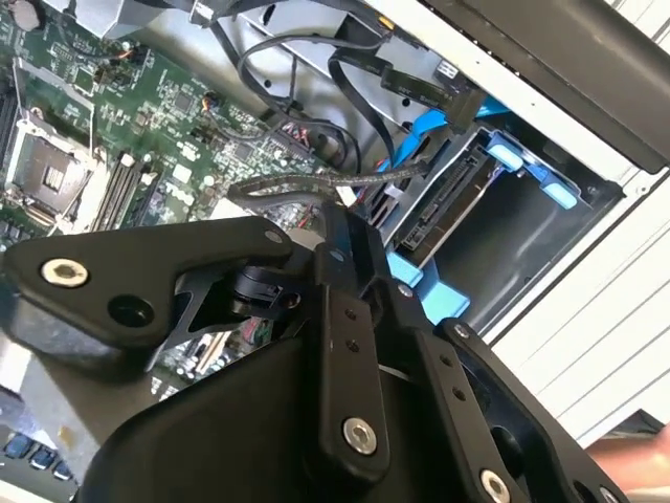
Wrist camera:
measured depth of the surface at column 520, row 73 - 16.1 centimetres.
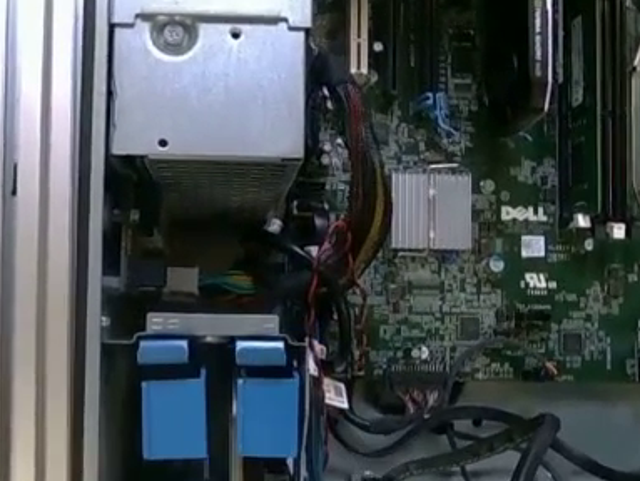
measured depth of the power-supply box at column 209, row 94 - 21.5 centimetres.
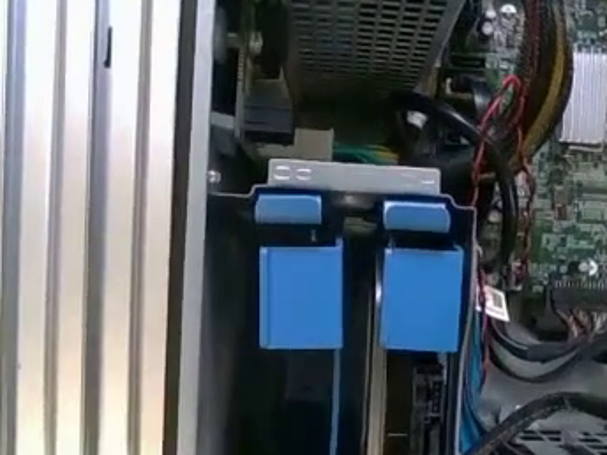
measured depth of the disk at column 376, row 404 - 18.2 centimetres.
